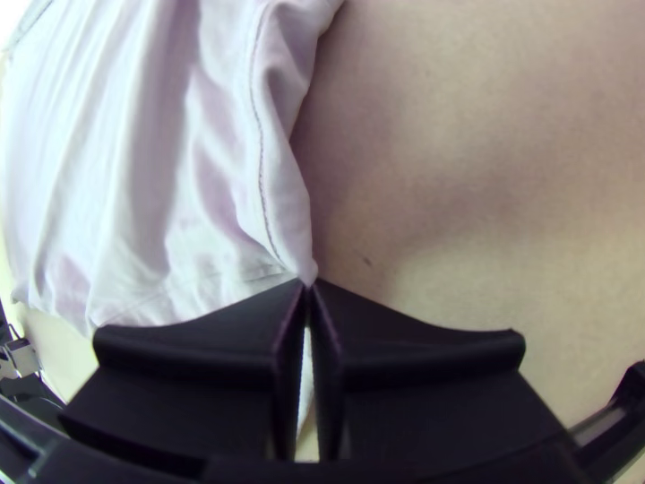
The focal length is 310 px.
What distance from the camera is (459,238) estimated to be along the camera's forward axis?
11.6cm

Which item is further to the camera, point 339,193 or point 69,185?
point 69,185

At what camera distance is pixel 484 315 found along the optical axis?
11.8cm

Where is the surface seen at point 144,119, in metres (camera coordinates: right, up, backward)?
(-0.096, 0.064, -0.136)

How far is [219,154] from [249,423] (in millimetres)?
124

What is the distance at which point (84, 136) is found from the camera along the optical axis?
181mm

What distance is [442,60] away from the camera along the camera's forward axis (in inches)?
4.02

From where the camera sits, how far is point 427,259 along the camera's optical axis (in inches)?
4.79

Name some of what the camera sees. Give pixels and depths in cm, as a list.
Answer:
- t-shirt (193, 179): 13.9 cm

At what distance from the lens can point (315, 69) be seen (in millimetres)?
119

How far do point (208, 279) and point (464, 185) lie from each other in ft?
0.417

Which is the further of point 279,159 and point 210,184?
point 210,184

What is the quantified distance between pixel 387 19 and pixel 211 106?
9.1cm

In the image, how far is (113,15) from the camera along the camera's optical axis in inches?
6.05

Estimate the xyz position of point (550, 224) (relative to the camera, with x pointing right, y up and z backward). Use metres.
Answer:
(0.094, 0.004, -0.102)

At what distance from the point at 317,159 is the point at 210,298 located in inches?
3.51

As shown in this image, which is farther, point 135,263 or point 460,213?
point 135,263

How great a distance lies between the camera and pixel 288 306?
0.243 feet
